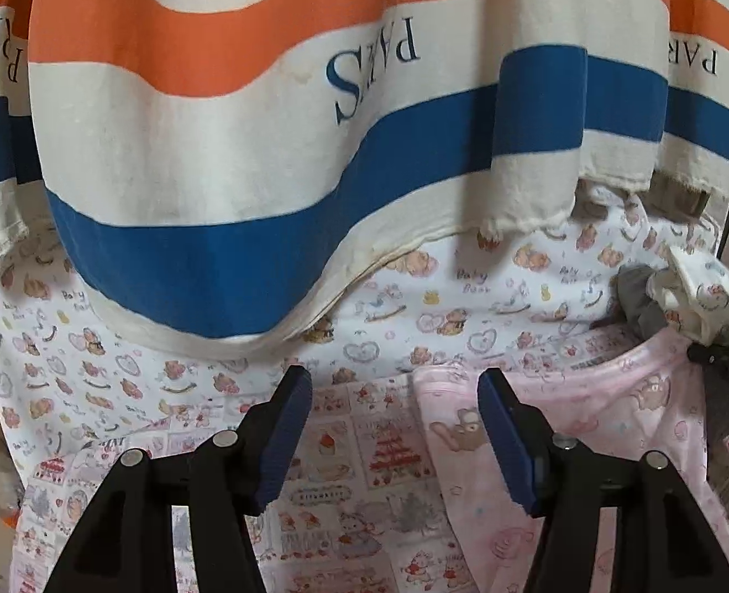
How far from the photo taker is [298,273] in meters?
0.184

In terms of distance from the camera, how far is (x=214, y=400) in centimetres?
28.6

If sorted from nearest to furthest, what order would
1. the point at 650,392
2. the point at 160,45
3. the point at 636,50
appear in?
the point at 160,45, the point at 636,50, the point at 650,392

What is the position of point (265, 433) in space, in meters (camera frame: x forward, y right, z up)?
(0.083, -0.027, -0.036)

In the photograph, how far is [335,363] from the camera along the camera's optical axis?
332mm

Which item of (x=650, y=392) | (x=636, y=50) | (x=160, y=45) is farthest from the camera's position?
(x=650, y=392)

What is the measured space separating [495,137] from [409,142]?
0.065m

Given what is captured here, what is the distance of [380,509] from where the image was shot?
20.4 cm

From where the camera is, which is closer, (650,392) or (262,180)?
(262,180)

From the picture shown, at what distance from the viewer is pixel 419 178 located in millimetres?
235

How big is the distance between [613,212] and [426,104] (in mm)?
254

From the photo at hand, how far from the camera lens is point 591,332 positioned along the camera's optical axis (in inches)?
14.03

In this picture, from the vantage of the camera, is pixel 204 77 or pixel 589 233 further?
pixel 589 233

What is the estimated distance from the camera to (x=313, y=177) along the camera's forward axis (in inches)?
6.05

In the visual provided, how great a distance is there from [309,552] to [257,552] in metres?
0.036

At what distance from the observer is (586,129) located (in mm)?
192

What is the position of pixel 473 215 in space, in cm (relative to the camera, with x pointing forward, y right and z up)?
(25.5, 8.6, 6.4)

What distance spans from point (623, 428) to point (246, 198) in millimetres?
342

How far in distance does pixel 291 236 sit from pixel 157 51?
5.22 inches

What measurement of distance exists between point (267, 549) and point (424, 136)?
1.005 ft

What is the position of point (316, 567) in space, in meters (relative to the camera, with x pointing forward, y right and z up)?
(0.166, -0.035, -0.173)

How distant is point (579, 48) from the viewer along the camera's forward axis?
126 mm

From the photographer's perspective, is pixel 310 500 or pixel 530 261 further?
pixel 530 261
